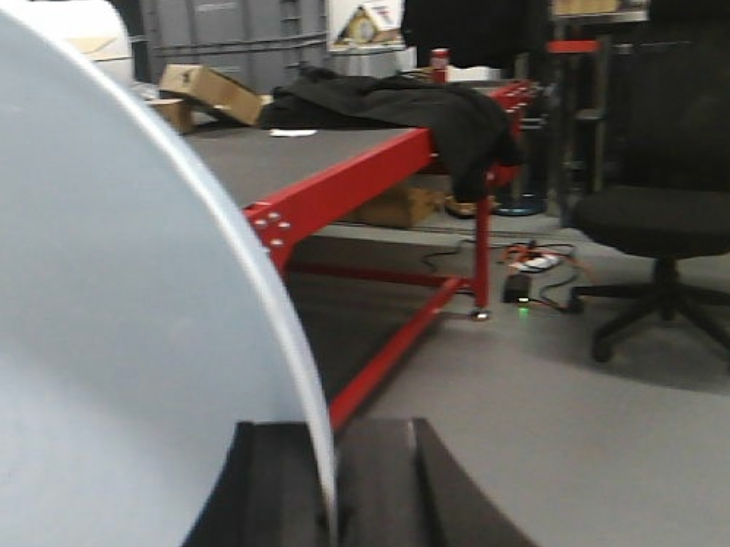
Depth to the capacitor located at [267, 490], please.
This photo doesn't show any capacitor.

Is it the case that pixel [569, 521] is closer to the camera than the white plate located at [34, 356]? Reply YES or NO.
NO.

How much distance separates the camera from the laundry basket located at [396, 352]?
I can't spot any laundry basket.

